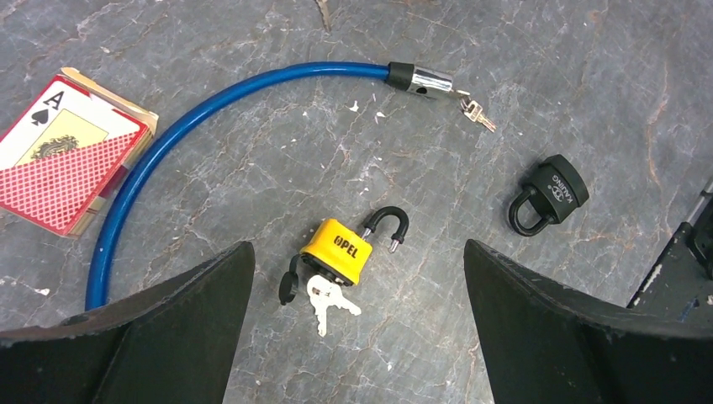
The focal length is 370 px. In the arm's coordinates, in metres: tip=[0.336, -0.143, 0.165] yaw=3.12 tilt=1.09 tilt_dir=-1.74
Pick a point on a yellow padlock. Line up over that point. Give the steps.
Yellow padlock: at (336, 251)
Going straight down, the gripper lands at: (312, 259)
Offset right in the picture: about 0.018 m
Offset up in the picture: about 0.005 m
Picture right, in the arm's axes = (cos(yaw), sin(yaw)) = (cos(3.12), sin(3.12)) = (-1.000, 0.022)
Picture up, in the arm's axes = (-sin(yaw), cos(yaw)) = (-0.022, -1.000)
Move = offset right * picture right + offset up * picture up = 0.018 * (-1.000, 0.022) + 0.005 * (-0.022, -1.000) = (-0.018, -0.005) m
Goal = tip + move = (0.336, -0.143) + (-0.018, -0.005) = (0.318, -0.148) m
Distance to move = sqrt((-0.018)^2 + (-0.005)^2) = 0.019 m
Lined up already (within 0.02 m)? 0.019 < 0.02, so yes
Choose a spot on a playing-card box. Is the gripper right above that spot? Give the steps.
Playing-card box: at (71, 156)
Going straight down, the gripper lands at: (312, 259)
Offset right in the picture: about -0.161 m
Offset up in the picture: about 0.067 m
Picture right, in the arm's axes = (cos(yaw), sin(yaw)) = (cos(3.12), sin(3.12)) = (-1.000, 0.022)
Picture up, in the arm's axes = (-sin(yaw), cos(yaw)) = (-0.022, -1.000)
Move = offset right * picture right + offset up * picture up = -0.161 * (-1.000, 0.022) + 0.067 * (-0.022, -1.000) = (0.160, -0.071) m
Goal = tip + move = (0.336, -0.143) + (0.160, -0.071) = (0.496, -0.214) m
Distance to move = sqrt(0.160^2 + (-0.071)^2) = 0.175 m
Lined up (within 0.02 m)? 0.175 >= 0.02, so no
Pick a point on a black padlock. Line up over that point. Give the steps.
Black padlock: at (546, 194)
Going straight down, the gripper lands at: (312, 259)
Offset right in the picture: about 0.229 m
Offset up in the picture: about 0.064 m
Picture right, in the arm's axes = (cos(yaw), sin(yaw)) = (cos(3.12), sin(3.12)) = (-1.000, 0.022)
Picture up, in the arm's axes = (-sin(yaw), cos(yaw)) = (-0.022, -1.000)
Move = offset right * picture right + offset up * picture up = 0.229 * (-1.000, 0.022) + 0.064 * (-0.022, -1.000) = (-0.230, -0.059) m
Goal = tip + move = (0.336, -0.143) + (-0.230, -0.059) = (0.106, -0.202) m
Distance to move = sqrt((-0.230)^2 + (-0.059)^2) = 0.237 m
Lined up already (within 0.02 m)? 0.237 >= 0.02, so no
